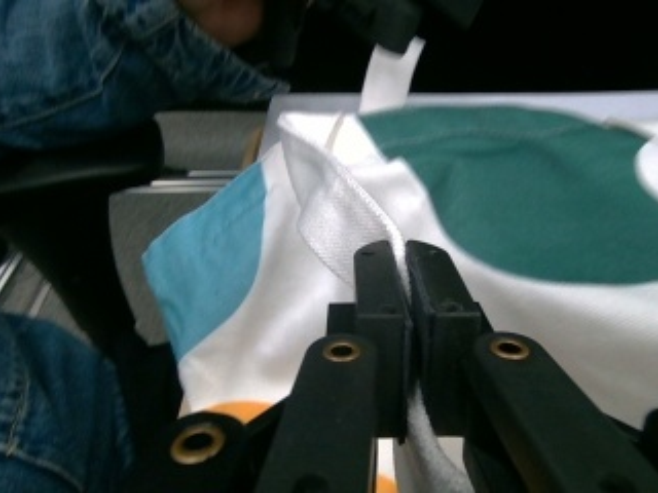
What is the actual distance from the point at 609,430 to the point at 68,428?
1.001 ft

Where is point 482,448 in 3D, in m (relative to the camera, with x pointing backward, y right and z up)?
(-0.067, 0.024, -0.031)

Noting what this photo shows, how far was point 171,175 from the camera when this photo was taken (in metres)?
1.385

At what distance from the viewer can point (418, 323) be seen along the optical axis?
83 mm

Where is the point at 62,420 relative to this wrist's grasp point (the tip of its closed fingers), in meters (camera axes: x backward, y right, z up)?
(-0.163, -0.174, -0.097)

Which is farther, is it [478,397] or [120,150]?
[120,150]

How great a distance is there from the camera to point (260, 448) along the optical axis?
0.061 metres

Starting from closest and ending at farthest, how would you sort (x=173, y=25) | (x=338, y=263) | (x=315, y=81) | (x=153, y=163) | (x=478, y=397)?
(x=478, y=397), (x=338, y=263), (x=173, y=25), (x=153, y=163), (x=315, y=81)

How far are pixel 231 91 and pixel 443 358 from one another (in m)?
0.284

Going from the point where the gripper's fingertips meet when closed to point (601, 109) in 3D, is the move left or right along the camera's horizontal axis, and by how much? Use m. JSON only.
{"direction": "right", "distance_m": 0.207}

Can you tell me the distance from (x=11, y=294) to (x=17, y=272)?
0.228ft

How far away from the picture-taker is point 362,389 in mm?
61

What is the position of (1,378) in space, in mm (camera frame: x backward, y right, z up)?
(-243, -170, -69)

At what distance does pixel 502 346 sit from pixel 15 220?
0.368 metres

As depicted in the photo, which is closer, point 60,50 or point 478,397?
point 478,397

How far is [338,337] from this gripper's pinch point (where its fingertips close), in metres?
0.042

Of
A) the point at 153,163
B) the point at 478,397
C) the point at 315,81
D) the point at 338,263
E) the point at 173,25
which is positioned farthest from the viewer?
the point at 315,81

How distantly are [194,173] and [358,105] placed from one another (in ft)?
3.614

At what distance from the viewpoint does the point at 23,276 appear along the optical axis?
1246mm

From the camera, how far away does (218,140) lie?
146.8 cm

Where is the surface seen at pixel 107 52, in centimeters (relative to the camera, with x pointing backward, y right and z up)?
(-28.2, -13.5, 11.9)

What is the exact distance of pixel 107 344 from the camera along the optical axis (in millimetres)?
409

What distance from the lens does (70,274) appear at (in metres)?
0.379

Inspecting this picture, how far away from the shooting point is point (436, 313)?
0.246 ft

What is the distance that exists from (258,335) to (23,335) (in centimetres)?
19.3

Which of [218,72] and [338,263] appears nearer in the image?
[338,263]

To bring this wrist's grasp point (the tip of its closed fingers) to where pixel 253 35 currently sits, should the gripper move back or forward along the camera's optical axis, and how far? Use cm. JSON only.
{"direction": "forward", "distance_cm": 17.4}
